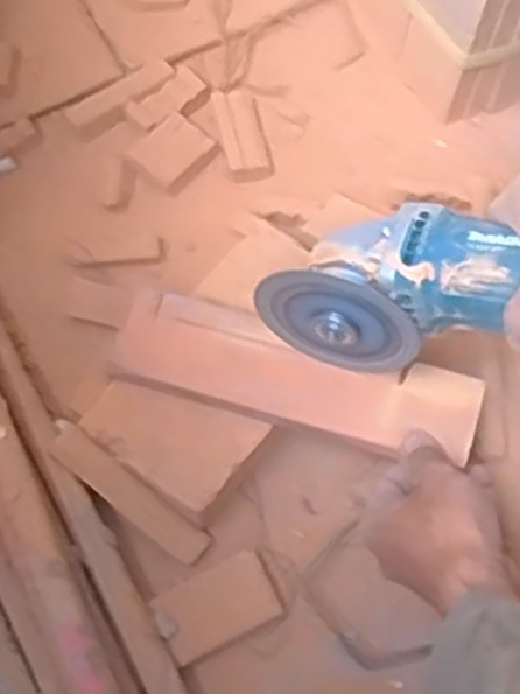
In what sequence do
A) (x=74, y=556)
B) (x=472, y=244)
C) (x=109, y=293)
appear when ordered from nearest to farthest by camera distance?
1. (x=472, y=244)
2. (x=74, y=556)
3. (x=109, y=293)

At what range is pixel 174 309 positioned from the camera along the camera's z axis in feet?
1.974

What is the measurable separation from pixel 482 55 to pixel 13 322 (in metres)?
0.384

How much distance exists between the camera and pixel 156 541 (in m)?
0.601

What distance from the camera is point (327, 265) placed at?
53.8 cm

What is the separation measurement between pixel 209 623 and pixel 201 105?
386mm

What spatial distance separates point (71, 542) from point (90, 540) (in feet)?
0.037

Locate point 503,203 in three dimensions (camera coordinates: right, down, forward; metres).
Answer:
(0.133, -0.079, 0.501)

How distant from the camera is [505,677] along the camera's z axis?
0.375 metres

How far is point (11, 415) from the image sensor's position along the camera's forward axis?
58.9 cm

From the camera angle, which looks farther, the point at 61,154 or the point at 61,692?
the point at 61,154

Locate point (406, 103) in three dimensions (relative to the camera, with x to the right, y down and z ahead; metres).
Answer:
(0.118, -0.197, 0.744)

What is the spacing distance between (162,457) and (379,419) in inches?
5.40

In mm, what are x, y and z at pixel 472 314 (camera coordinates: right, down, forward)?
(119, -18, 514)

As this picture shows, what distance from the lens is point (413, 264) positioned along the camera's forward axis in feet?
1.676

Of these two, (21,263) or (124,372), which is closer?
(124,372)

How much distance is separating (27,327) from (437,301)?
0.302 m

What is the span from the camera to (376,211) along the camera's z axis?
0.686m

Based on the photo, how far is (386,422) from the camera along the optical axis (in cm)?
57.2

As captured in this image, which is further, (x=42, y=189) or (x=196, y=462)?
(x=42, y=189)

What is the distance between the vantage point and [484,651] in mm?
391

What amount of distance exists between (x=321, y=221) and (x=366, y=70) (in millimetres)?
158

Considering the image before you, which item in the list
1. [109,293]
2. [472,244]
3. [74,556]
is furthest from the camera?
[109,293]
